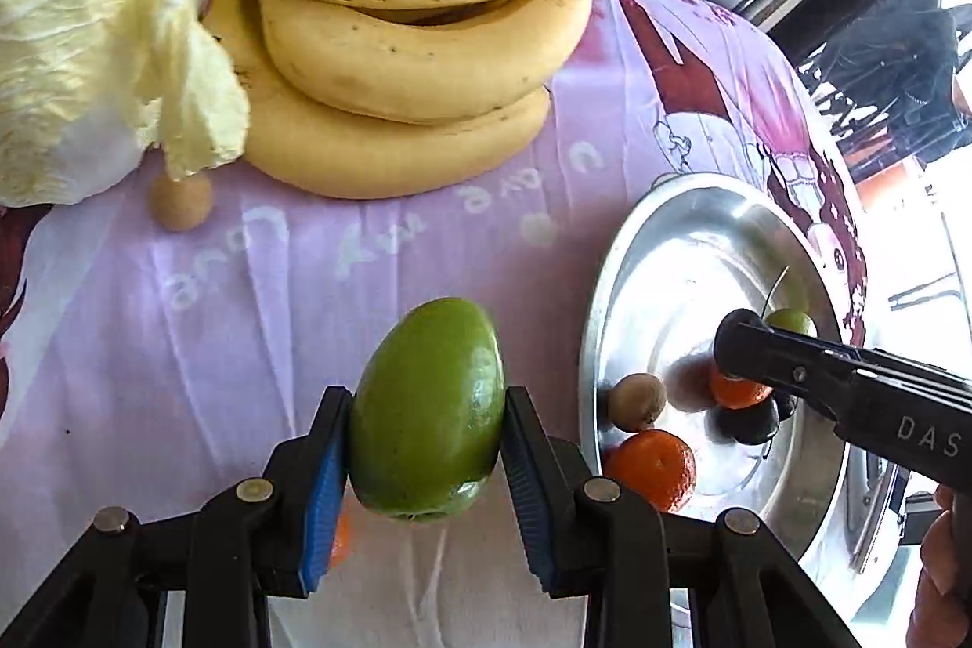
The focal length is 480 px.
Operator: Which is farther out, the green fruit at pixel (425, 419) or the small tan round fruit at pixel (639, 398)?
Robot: The small tan round fruit.
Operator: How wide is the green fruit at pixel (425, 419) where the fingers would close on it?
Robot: 35 mm.
